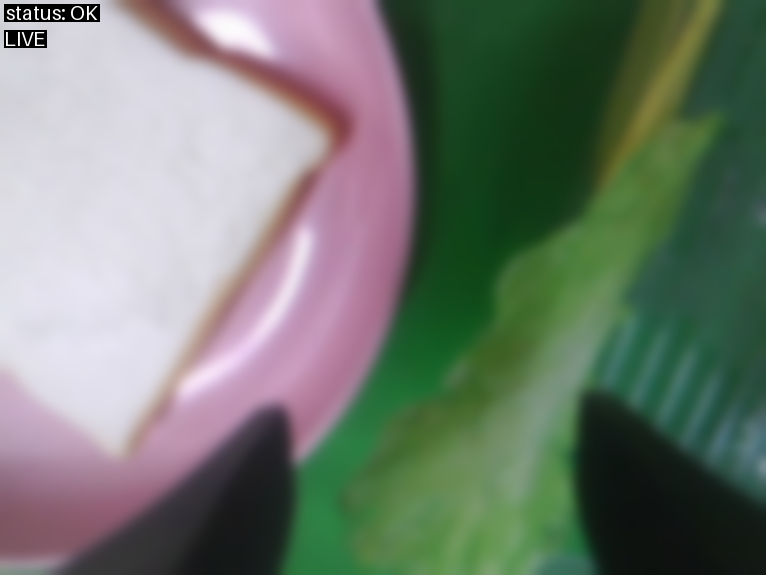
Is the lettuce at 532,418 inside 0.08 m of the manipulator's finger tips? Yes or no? yes
